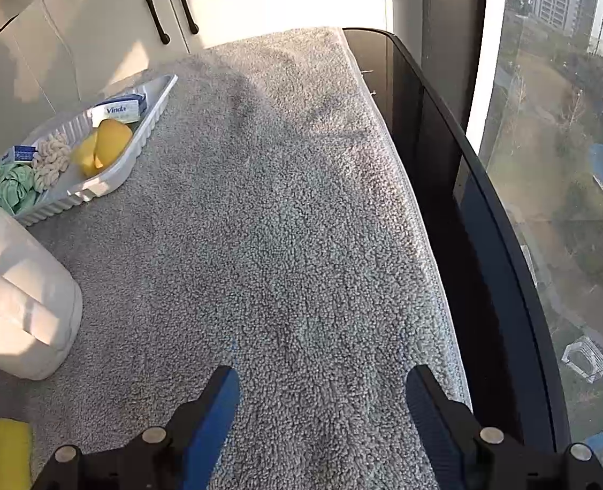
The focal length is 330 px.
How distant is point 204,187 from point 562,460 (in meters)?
0.25

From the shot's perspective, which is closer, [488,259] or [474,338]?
[474,338]

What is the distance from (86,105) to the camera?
1.564 feet

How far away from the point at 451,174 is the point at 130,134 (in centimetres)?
26.5

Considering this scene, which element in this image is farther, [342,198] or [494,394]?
[342,198]

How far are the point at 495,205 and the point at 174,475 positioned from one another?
0.22 m

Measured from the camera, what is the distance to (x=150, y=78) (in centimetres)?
44.7

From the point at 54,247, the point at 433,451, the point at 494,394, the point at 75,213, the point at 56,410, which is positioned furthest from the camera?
the point at 75,213

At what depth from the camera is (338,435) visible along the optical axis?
12.0 cm

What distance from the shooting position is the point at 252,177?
22.8 cm

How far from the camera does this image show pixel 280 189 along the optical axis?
0.712 ft

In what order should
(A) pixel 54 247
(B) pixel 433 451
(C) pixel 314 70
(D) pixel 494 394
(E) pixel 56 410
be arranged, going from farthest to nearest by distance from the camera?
(C) pixel 314 70 → (A) pixel 54 247 → (E) pixel 56 410 → (D) pixel 494 394 → (B) pixel 433 451

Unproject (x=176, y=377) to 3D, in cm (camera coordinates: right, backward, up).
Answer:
(-6.5, -14.9, -6.5)

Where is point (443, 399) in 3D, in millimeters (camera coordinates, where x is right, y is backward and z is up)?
(42, -83, -45)

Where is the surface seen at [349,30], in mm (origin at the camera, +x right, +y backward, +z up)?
(69, -442, 348)

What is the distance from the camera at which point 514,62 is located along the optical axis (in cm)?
47.7

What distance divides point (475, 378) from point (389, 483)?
0.06 m

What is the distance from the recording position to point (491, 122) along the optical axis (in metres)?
0.64

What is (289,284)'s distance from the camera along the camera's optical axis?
0.17 meters

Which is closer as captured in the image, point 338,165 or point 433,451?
point 433,451

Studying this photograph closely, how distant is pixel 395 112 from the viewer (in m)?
0.27

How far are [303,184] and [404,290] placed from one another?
100 mm

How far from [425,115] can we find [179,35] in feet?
1.74
